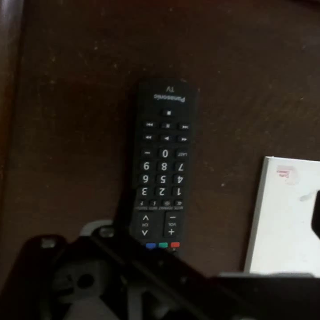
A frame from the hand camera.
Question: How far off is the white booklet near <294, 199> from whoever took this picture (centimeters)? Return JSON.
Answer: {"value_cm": 32.5}

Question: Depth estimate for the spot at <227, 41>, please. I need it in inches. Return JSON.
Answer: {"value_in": 11.2}

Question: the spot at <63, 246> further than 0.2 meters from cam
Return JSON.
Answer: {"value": false}

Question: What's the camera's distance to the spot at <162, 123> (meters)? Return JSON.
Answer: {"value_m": 0.255}

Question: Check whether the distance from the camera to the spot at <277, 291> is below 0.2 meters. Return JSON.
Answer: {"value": true}

